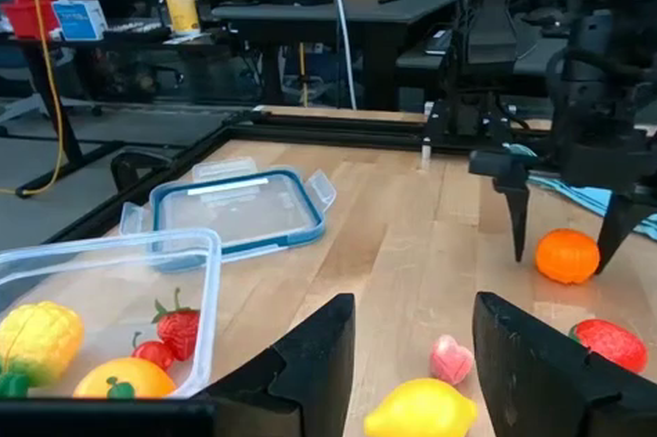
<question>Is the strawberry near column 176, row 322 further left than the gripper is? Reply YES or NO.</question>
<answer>YES</answer>
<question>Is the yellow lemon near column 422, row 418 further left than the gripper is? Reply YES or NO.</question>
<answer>NO</answer>
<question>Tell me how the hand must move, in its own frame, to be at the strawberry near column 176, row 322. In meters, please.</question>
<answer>Move the gripper 0.151 m left, 0.107 m down and 0.176 m forward.</answer>
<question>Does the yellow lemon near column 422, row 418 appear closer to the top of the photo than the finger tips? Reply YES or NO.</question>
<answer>NO.</answer>
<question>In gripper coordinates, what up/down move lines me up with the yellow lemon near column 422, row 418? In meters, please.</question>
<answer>The gripper should go 0.116 m down.</answer>
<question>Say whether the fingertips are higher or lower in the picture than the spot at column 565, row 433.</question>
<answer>The fingertips are higher in the picture.</answer>
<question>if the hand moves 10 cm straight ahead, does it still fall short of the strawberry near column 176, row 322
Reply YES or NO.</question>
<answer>YES</answer>
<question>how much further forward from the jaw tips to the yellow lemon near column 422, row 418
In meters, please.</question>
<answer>Roughly 0.095 m ahead of the tips.</answer>
